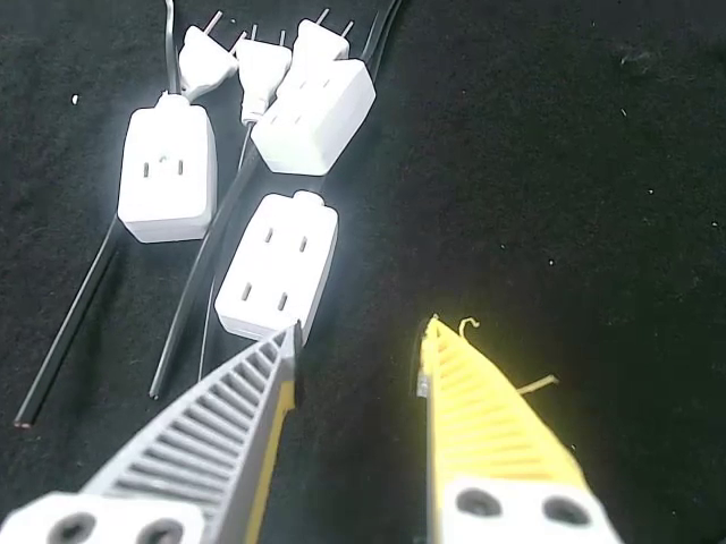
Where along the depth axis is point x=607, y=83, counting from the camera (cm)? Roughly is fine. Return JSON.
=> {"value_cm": 24}
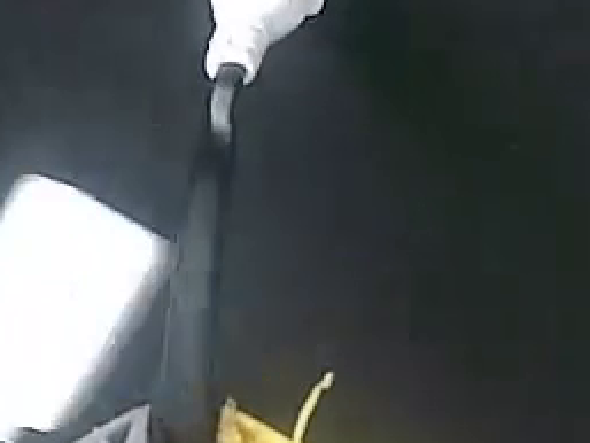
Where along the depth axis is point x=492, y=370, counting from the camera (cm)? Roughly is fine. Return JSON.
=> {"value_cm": 23}
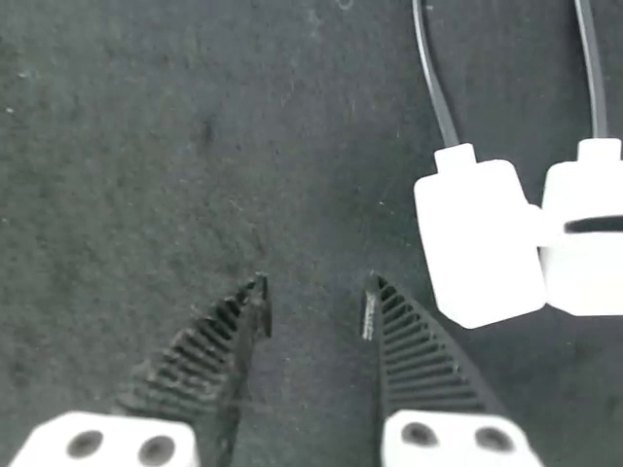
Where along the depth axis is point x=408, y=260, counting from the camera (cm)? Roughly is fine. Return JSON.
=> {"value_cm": 15}
